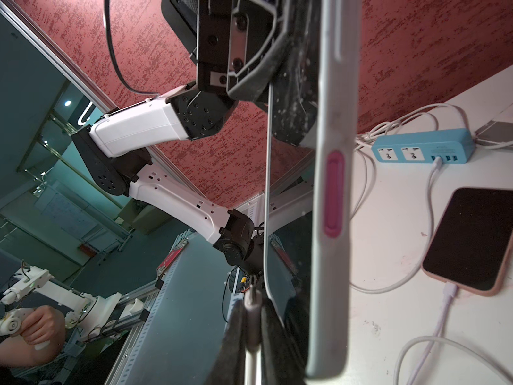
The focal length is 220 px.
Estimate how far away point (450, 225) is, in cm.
31.7
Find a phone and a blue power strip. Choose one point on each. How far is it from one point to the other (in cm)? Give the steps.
Phone: at (477, 230), depth ≈ 29.1 cm
Blue power strip: at (418, 147), depth ≈ 41.3 cm
Gap in the image plane ≈ 12.7 cm
Depth gap = 41.3 - 29.1 = 12.2 cm
Straight-line distance = √(gap in the image plane² + depth gap²) = √(12.7² + 12.2²) = 17.6 cm
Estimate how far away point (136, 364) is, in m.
0.597
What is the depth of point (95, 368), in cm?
74.1
